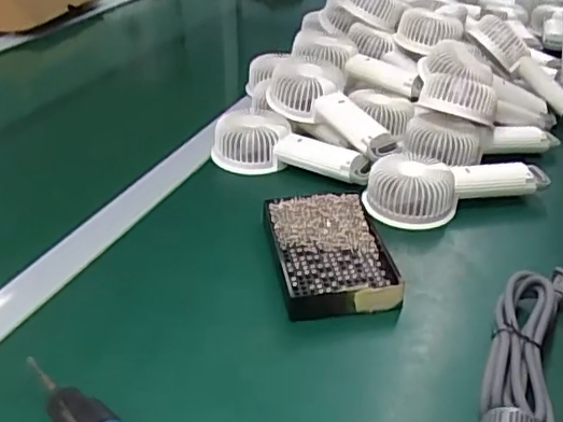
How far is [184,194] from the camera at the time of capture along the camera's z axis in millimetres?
631

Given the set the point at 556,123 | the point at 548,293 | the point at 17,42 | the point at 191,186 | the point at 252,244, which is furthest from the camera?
the point at 17,42

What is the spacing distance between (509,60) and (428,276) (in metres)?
0.374

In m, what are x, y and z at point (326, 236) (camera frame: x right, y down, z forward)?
(0.039, 0.021, 0.533)

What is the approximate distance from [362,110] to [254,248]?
0.209 metres

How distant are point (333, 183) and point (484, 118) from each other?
18.2cm

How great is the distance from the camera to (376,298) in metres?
0.475

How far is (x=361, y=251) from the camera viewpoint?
1.708ft

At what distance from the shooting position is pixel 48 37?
103.2cm

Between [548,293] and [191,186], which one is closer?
[548,293]

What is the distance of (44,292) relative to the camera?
1.683 ft

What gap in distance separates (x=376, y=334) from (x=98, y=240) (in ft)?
0.852

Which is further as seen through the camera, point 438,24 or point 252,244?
point 438,24

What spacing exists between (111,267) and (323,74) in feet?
1.024

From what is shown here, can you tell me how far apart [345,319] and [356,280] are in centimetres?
3.4

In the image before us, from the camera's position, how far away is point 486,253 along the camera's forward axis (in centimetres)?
56.3

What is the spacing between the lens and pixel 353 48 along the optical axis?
2.426 feet

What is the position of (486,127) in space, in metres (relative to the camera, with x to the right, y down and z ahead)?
(0.220, -0.090, 0.661)

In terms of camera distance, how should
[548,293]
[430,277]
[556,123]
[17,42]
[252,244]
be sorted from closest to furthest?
[548,293]
[430,277]
[252,244]
[556,123]
[17,42]

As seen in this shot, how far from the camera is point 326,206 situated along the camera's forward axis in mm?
560

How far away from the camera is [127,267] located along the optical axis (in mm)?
525

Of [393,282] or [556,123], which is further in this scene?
[556,123]

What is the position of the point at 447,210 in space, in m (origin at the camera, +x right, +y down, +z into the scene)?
(0.157, 0.000, 0.583)
